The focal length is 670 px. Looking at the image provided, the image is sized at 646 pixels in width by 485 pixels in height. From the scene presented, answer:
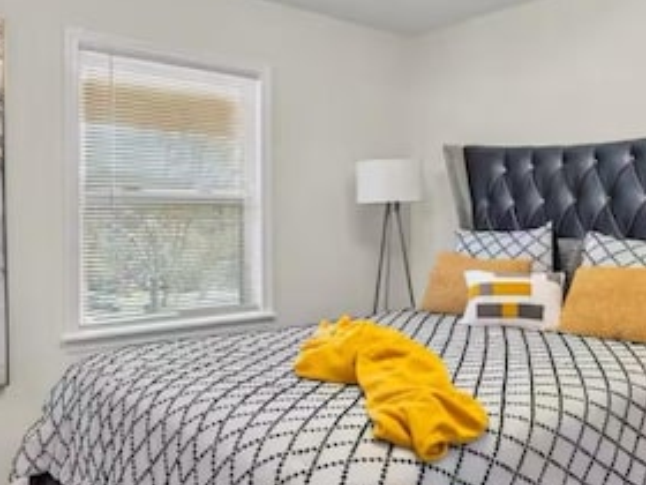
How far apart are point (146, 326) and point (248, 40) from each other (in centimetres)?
156

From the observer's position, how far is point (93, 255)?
129 inches

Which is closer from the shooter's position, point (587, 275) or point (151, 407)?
point (151, 407)

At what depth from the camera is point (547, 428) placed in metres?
1.44

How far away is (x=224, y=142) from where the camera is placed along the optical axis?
11.9 feet

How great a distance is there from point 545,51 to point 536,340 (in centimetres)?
182

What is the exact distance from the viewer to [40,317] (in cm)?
310

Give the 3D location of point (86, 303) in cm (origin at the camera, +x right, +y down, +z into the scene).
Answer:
(-104, 28, 326)

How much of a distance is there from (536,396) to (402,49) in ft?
10.4

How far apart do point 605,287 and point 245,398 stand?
4.76 ft

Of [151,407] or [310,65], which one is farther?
[310,65]

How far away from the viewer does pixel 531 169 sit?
3319 mm

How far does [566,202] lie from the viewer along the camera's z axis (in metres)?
3.13

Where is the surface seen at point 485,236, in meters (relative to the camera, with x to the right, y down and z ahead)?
(0.83, -0.03, 3.26)

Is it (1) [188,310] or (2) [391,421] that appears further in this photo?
(1) [188,310]

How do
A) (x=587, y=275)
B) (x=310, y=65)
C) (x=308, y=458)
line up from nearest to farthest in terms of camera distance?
(x=308, y=458) < (x=587, y=275) < (x=310, y=65)

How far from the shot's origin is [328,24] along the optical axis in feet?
12.9

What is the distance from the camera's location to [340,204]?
4.02m

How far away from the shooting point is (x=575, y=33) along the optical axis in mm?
3252

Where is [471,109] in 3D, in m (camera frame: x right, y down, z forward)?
(0.90, -0.79, 3.86)

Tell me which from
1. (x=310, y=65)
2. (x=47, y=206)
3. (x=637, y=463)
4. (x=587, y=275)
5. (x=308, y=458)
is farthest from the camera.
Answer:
(x=310, y=65)

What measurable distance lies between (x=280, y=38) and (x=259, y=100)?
14.9 inches

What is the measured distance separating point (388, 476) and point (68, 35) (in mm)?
2635
